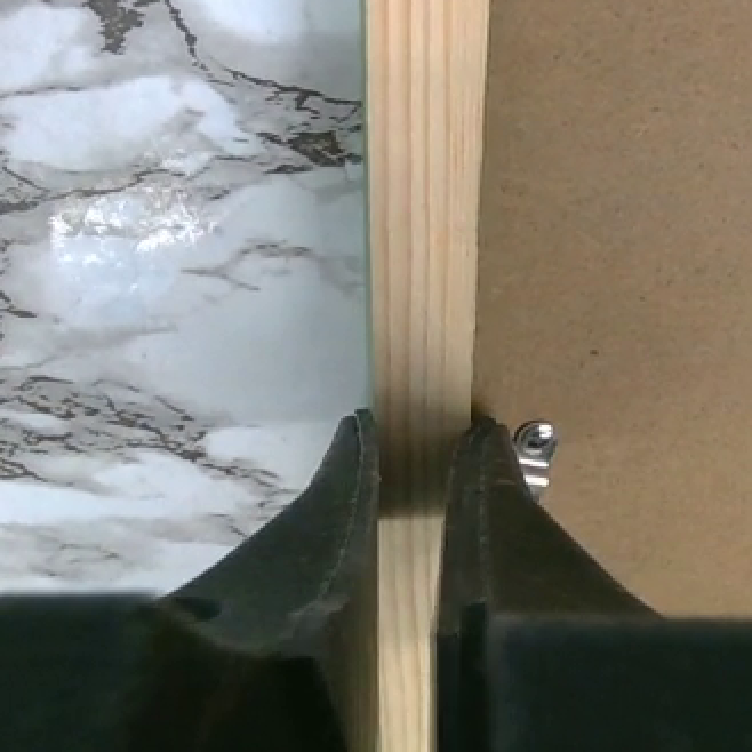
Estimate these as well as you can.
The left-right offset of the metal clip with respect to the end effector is 1.8 cm to the right.
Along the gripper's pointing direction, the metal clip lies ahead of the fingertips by 0.7 cm.
